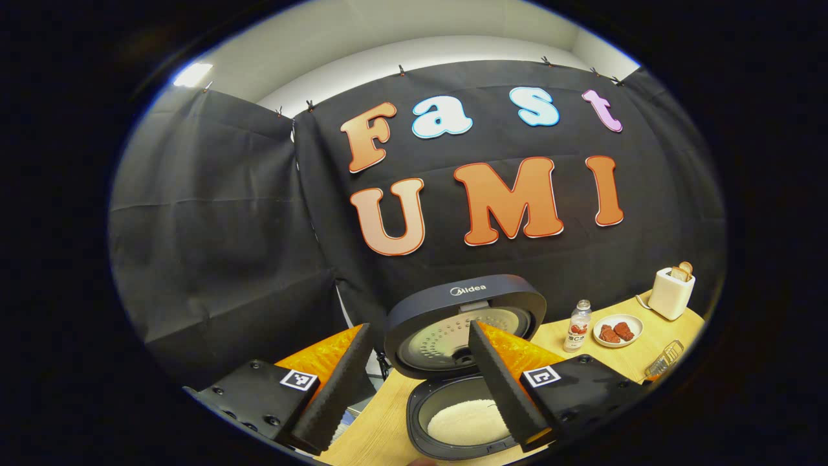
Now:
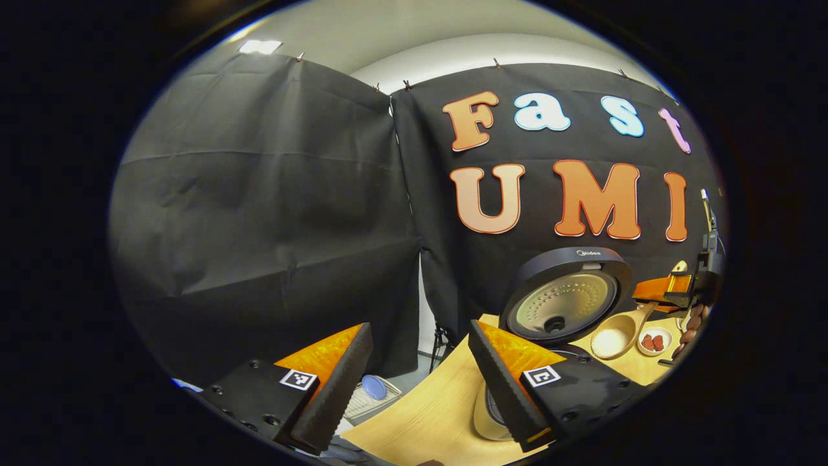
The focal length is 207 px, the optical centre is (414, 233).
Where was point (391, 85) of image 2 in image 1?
[295, 107]
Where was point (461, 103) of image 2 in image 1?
[358, 119]
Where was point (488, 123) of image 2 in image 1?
[384, 137]
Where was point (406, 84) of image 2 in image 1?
[309, 105]
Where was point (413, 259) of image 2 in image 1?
[328, 291]
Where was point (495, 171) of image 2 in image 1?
[394, 188]
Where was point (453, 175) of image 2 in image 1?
[353, 199]
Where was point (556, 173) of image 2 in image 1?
[458, 181]
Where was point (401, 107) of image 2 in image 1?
[302, 131]
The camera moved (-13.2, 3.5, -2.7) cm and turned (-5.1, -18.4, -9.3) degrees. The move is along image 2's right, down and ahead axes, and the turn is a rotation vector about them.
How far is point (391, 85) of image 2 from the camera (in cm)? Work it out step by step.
Same point in image 1: (295, 107)
Lens distortion: too large to triangulate
Depth ≈ 103.5 cm
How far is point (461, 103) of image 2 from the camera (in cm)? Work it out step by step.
Same point in image 1: (358, 119)
Lens distortion: too large to triangulate
Depth ≈ 82.6 cm
